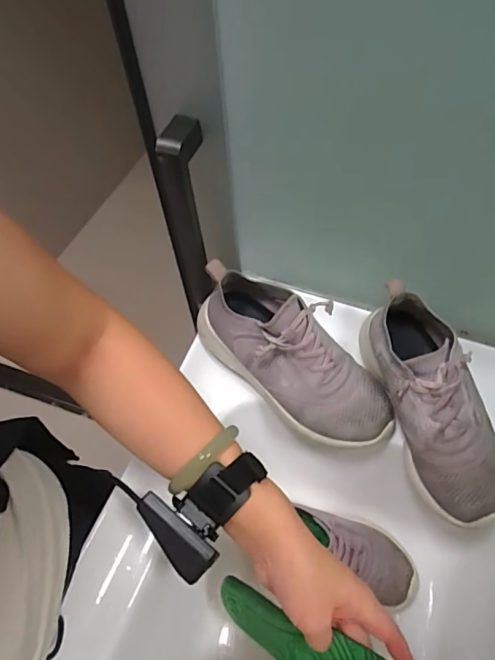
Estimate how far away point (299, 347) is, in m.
0.41
